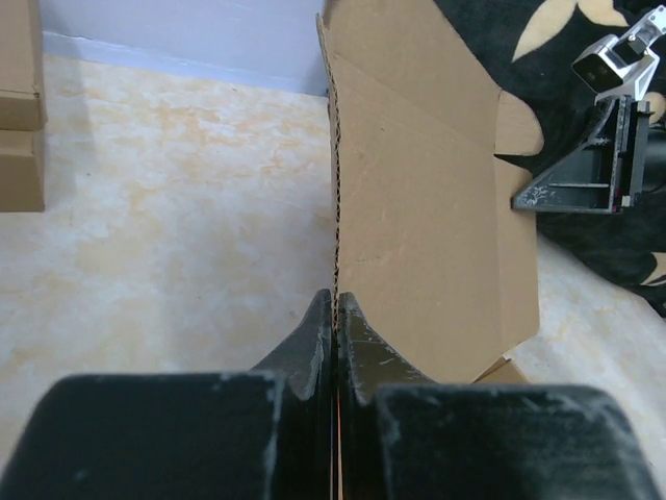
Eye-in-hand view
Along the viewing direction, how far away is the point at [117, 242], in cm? Close to 33.9 cm.
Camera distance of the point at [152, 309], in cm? 31.6 cm or so.
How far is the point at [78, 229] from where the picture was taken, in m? 0.332 m.
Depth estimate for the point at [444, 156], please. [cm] Roughly 26.3 cm.
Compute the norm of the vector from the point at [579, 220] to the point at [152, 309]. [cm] Estimated: 55.0 cm.
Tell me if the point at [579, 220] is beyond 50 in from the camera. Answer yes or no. No
